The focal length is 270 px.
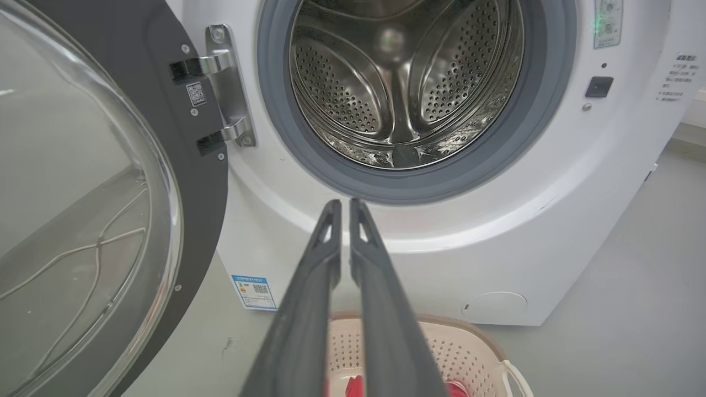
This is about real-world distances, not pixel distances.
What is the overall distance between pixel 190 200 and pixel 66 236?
0.10 metres

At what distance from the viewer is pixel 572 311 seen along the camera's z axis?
573 millimetres

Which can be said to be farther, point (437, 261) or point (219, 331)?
point (219, 331)

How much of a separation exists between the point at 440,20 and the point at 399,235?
49.4 cm

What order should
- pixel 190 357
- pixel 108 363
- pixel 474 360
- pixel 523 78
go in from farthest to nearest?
pixel 190 357
pixel 474 360
pixel 523 78
pixel 108 363

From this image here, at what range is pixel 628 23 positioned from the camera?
249 mm

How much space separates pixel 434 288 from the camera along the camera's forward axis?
47.9 cm

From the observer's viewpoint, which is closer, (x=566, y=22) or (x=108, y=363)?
(x=108, y=363)

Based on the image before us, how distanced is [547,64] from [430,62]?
0.41 m

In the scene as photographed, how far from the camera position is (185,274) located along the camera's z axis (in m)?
0.30

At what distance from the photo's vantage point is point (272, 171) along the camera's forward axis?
392 millimetres

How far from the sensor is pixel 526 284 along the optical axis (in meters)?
0.45

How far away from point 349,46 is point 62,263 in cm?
61.7

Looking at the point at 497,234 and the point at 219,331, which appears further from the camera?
the point at 219,331

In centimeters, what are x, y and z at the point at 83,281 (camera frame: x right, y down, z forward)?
(-23.4, 8.0, 23.1)

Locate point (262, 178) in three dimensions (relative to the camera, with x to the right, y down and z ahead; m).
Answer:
(-0.129, -0.019, 0.400)

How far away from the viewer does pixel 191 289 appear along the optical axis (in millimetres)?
316

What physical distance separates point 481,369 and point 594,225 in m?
0.27

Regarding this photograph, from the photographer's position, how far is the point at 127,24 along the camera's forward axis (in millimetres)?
204

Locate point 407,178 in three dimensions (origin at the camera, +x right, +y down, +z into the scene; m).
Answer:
(0.090, -0.019, 0.425)

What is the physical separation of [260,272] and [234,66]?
351mm

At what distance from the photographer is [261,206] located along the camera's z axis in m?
0.40

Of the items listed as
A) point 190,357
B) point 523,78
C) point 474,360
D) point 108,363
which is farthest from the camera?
point 190,357
